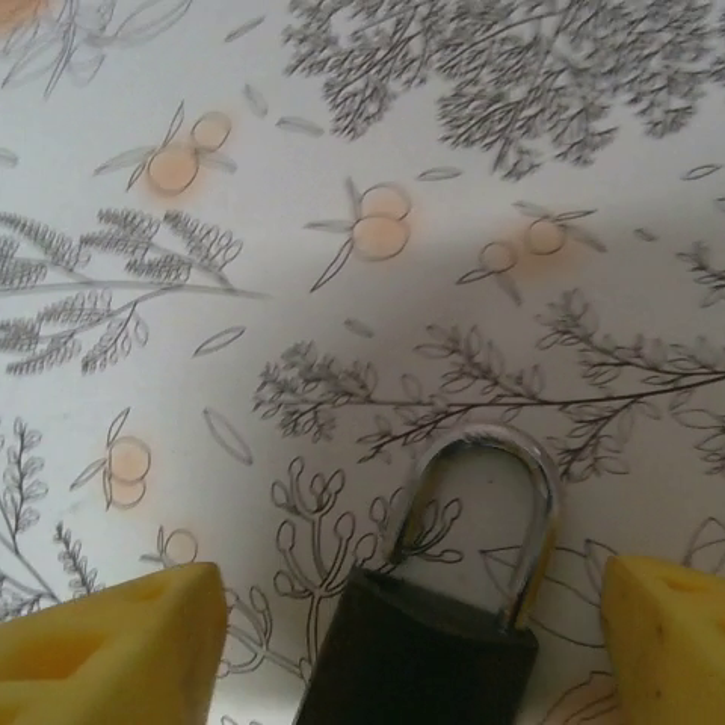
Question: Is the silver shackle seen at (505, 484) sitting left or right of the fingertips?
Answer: right

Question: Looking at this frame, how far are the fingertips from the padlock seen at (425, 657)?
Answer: around 1.0 cm

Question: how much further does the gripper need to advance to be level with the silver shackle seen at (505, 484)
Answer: around 1.3 cm

